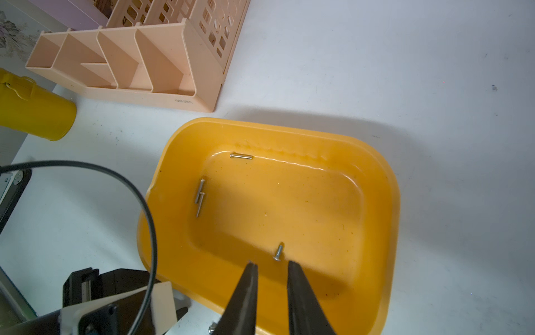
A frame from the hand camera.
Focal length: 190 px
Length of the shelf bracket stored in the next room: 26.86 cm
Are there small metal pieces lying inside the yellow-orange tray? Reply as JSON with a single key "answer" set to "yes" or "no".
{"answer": "yes"}
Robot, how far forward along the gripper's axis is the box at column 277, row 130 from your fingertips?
approximately 11.9 cm
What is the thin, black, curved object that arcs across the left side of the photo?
It is a cable.
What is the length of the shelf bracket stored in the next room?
26.86 cm
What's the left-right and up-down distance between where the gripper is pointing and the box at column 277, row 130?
right: 0.9 cm, then up: 3.4 cm
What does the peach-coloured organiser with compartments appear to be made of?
Plastic
